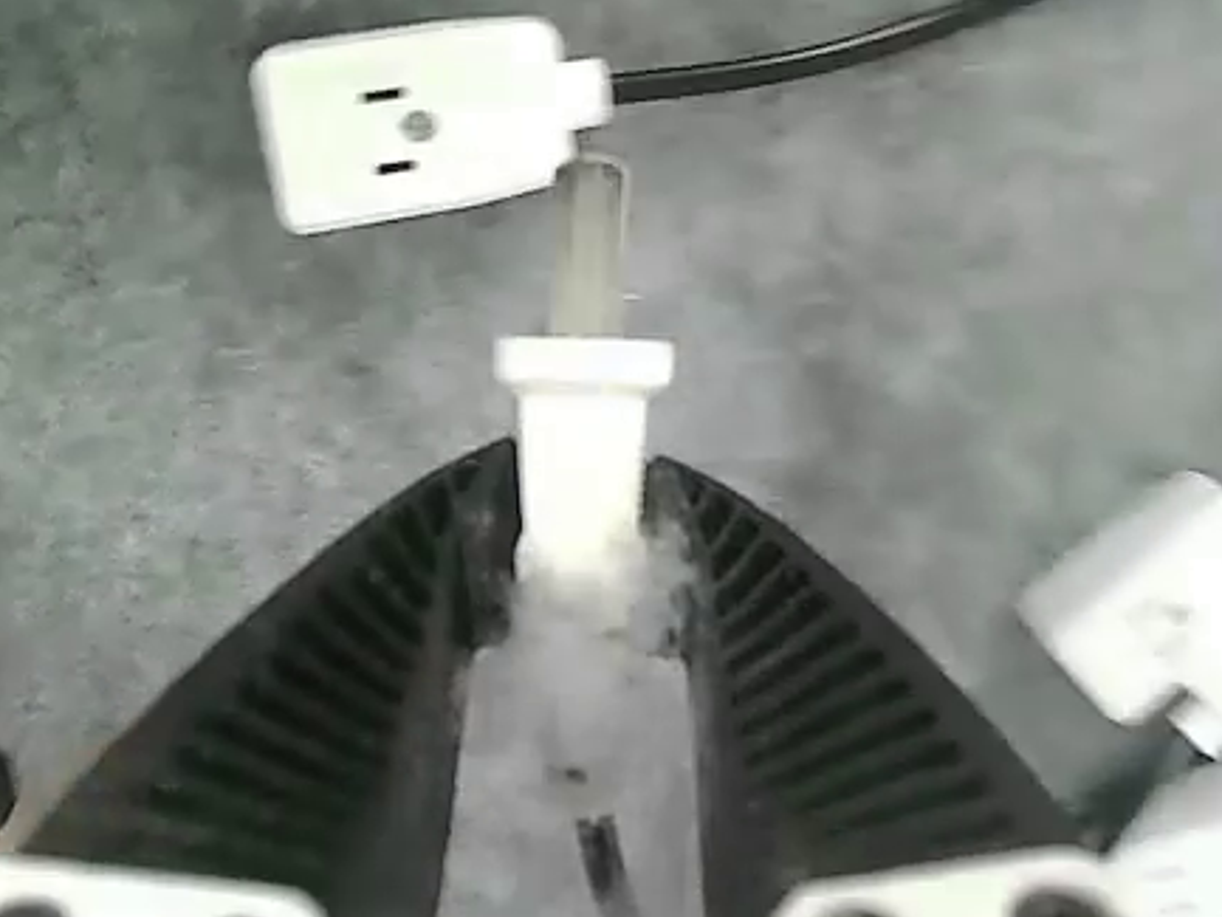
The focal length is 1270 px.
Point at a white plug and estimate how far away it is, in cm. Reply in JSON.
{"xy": [385, 125], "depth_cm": 20.4}
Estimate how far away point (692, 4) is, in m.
0.224
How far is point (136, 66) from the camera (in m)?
0.216
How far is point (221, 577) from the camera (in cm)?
24.9
